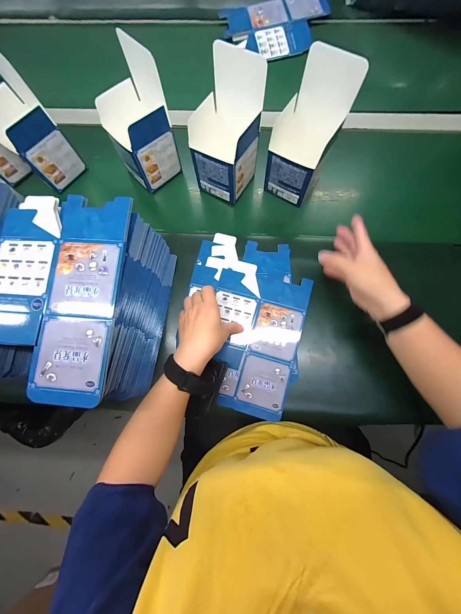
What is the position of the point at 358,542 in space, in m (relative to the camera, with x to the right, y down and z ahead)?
(0.098, 0.182, 0.183)

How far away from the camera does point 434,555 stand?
166mm

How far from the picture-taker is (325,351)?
15.60 inches

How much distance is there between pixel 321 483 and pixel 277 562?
0.07 metres

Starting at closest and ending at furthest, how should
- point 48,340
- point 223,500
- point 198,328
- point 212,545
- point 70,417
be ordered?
point 212,545 → point 223,500 → point 48,340 → point 198,328 → point 70,417

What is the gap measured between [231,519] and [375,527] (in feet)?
0.38

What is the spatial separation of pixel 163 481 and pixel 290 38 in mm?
976

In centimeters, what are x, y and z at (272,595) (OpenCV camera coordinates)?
(3.1, 20.9, 17.2)

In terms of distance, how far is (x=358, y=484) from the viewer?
0.21 metres

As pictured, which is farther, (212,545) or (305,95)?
(305,95)

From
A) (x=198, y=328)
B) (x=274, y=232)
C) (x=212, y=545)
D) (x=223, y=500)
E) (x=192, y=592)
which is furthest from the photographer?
(x=274, y=232)

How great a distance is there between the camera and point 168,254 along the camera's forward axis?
15.74 inches

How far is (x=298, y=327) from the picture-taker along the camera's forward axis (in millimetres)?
396

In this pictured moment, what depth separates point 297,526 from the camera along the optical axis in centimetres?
20.1

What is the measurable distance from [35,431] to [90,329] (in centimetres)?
51.3

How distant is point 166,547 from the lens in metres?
0.21

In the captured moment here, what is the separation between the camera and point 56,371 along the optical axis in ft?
0.85

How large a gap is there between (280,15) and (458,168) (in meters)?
0.65

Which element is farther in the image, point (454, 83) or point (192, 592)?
point (454, 83)

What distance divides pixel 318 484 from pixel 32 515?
132.5 centimetres

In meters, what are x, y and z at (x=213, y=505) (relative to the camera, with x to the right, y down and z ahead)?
(-0.016, 0.185, 0.221)

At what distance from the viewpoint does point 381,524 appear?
0.19 m

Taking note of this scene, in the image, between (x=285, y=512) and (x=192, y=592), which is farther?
(x=285, y=512)
